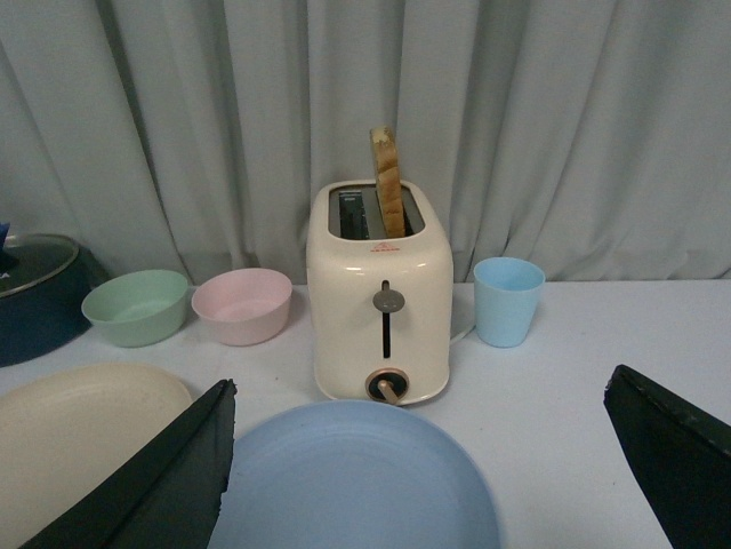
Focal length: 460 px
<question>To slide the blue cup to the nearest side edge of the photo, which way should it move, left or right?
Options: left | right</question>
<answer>right</answer>
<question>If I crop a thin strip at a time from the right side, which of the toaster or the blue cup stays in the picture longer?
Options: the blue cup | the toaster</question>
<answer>the toaster</answer>
